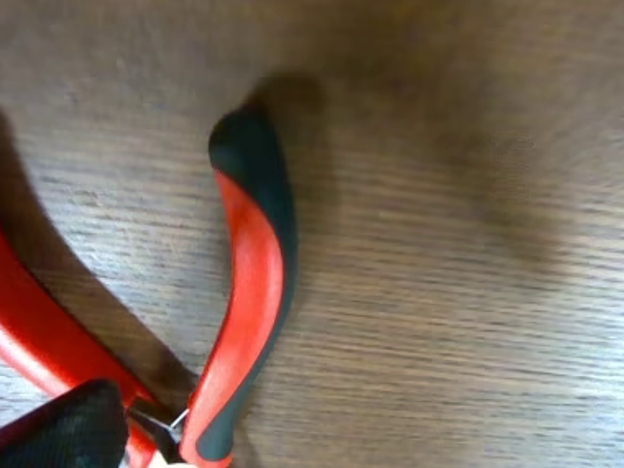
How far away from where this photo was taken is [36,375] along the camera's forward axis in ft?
0.385

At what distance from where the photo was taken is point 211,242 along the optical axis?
0.368 ft

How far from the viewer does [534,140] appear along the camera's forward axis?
0.093 m

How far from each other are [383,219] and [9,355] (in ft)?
0.262

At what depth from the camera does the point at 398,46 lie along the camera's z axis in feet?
0.294

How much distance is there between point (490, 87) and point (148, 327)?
0.289 feet

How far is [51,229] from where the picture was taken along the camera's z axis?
0.381 feet

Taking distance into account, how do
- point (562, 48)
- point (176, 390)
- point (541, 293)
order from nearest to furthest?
point (562, 48)
point (541, 293)
point (176, 390)

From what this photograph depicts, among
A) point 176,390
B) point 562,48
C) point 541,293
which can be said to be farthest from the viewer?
point 176,390

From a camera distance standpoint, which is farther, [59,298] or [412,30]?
[59,298]

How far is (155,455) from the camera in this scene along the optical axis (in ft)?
0.419

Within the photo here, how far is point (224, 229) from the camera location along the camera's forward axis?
110mm

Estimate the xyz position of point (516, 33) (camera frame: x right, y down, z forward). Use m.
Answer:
(0.035, -0.034, 0.086)

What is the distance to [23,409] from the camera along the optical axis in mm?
141

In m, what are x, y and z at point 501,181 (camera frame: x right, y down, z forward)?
(0.036, -0.010, 0.097)

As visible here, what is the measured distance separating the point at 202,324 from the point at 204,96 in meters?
0.050

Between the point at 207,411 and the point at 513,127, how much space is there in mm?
85

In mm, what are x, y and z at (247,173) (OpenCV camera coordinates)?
(-11, -10, 92)

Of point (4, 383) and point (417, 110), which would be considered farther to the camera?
point (4, 383)

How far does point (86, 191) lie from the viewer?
0.111 metres

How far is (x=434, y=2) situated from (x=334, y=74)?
0.021 m

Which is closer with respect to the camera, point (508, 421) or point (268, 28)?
point (268, 28)

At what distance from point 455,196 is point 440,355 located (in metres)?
0.038
